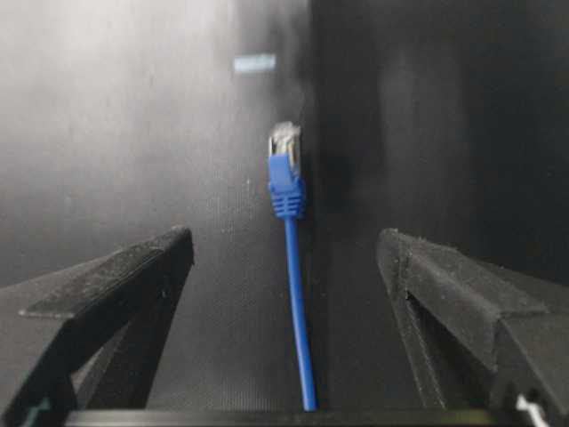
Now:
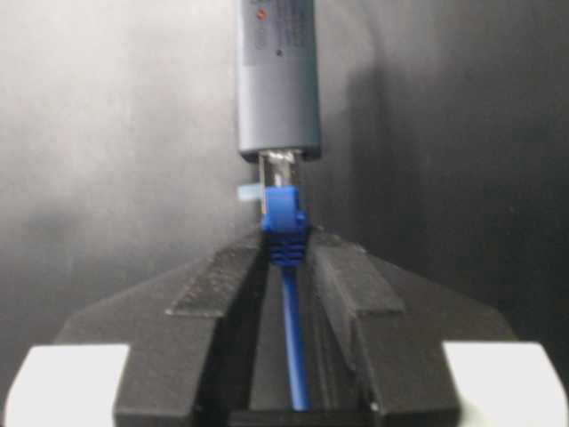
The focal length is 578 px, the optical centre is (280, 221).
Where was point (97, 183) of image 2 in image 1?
[106, 41]
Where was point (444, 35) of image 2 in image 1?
out of view
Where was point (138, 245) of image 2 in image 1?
[146, 98]
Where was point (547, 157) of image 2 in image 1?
[541, 13]
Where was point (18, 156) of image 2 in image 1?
[29, 17]
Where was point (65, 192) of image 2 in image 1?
[75, 50]
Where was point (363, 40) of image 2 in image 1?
out of view
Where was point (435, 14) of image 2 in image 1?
out of view
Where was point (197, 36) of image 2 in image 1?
out of view
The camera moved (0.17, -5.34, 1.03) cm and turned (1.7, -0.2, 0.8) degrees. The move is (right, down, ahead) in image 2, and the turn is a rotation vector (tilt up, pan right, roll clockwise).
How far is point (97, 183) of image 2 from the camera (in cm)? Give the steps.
Same point in image 1: (106, 41)
Lens distortion: small
With the camera's turn undone = (106, 41) rotated by (-1.7, 0.2, -0.8) degrees = (107, 62)
Shift in y = 62 - 183 = -121 px
Pixels from centre = 62 - 221 = -159 px
Depth = (focal length · move down - pixels from centre · move ahead) / shift = (578 · (-5.34) - (-159) · 1.03) / (-121) = (-3086.52 - (-163.77)) / (-121) = -2922.75 / (-121) = 24.2 cm
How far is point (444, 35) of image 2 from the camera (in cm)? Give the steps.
Same point in image 1: out of view, so can't triangulate
Depth by eye ≈ 24.2 cm
